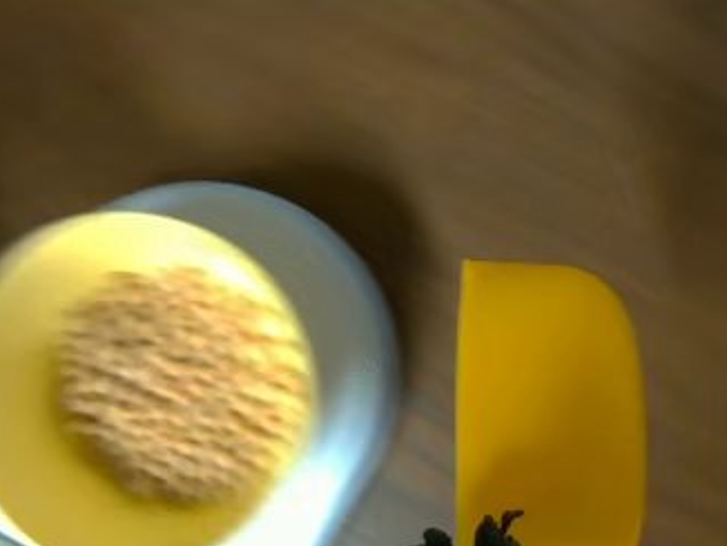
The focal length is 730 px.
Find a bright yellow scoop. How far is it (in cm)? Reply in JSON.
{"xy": [549, 359], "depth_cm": 12.2}
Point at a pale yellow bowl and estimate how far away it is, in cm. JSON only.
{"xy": [108, 531], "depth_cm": 25.5}
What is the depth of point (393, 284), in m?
0.316
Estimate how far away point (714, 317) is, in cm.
31.1
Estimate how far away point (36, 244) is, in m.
0.236
